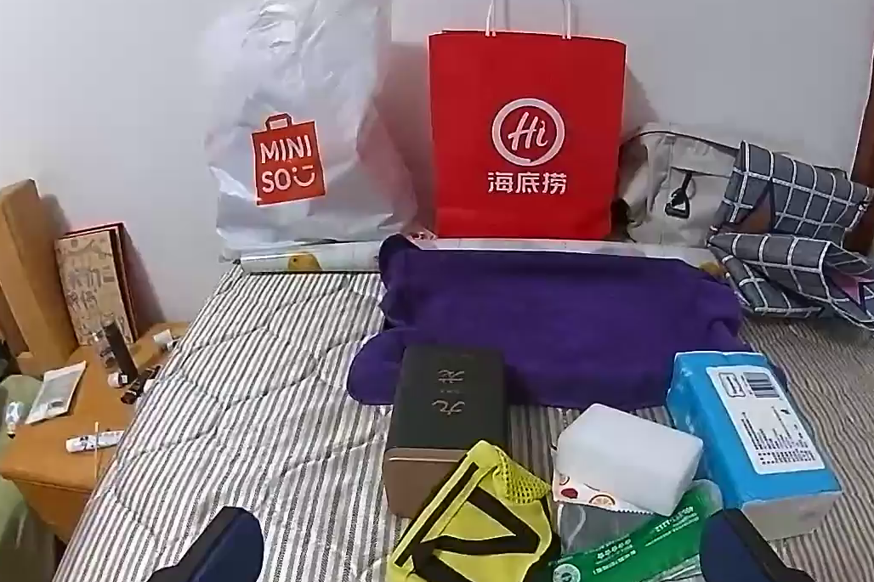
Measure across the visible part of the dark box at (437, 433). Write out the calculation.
True size ≈ 7.8 cm
Endpoints: (389, 430), (508, 438)
Size in pixels = √((508 - 389)² + (438 - 430)²) = 119 px
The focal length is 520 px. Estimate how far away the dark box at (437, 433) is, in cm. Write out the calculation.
Distance = focal length · true size / size in pixels = 520 · 7.8 / 119 = 34.1 cm
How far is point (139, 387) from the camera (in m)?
0.691
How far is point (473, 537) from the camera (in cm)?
29.4
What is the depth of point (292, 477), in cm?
37.9
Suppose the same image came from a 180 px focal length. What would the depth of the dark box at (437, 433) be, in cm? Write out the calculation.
Distance = focal length · true size / size in pixels = 180 · 7.8 / 119 = 11.8 cm
